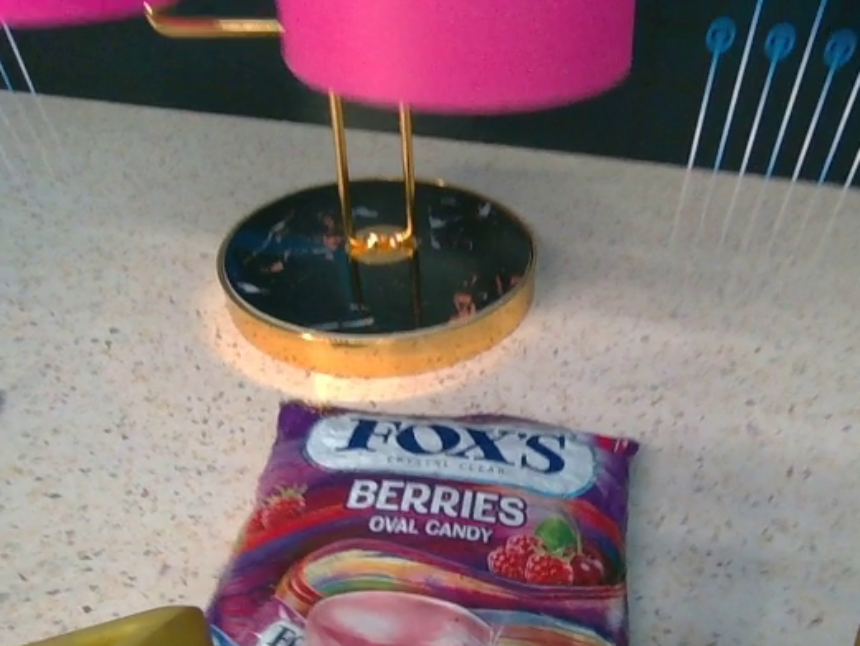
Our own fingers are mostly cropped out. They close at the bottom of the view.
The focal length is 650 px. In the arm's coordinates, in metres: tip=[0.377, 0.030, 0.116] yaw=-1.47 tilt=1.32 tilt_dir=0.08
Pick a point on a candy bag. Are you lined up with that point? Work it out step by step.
Candy bag: at (430, 608)
Going straight down, the gripper lands: below the image
Offset right in the image: about -0.021 m
Offset up in the image: about 0.044 m
Image right, in the arm's axes = (cos(yaw), sin(yaw)) = (cos(-1.47), sin(-1.47)) = (0.101, -0.995)
Image up, in the arm's axes = (-sin(yaw), cos(yaw)) = (0.995, 0.101)
Move = offset right * image right + offset up * image up = -0.021 * (0.101, -0.995) + 0.044 * (0.995, 0.101) = (0.042, 0.025) m
Target = tip + move = (0.377, 0.030) + (0.042, 0.025) = (0.419, 0.055) m
Distance to move = sqrt(0.042^2 + 0.025^2) = 0.049 m
Lined up (within 0.02 m)? 0.049 >= 0.02, so no
